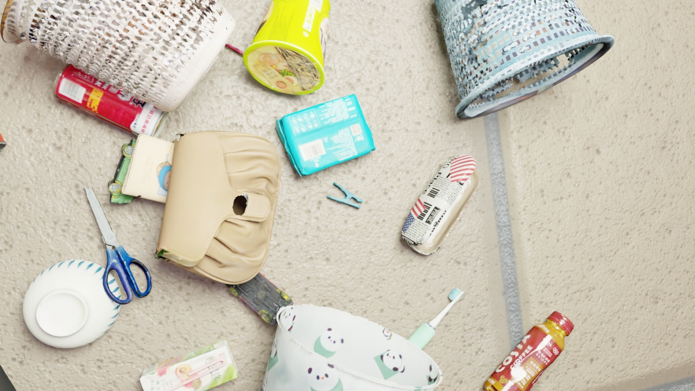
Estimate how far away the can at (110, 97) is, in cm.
66.3
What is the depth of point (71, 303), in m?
0.619
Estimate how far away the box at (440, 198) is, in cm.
75.5
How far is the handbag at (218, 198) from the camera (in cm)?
66.2
